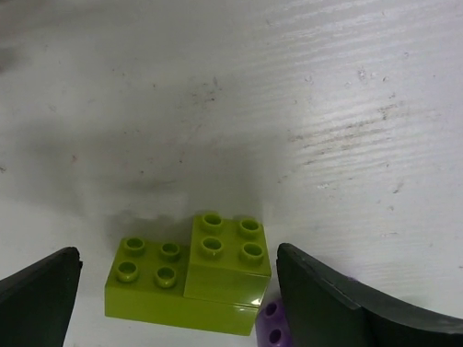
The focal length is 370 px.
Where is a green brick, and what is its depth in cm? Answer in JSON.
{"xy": [228, 260], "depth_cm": 14.1}
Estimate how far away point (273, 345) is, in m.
0.170
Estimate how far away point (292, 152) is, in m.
0.143
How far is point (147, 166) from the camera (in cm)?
15.0
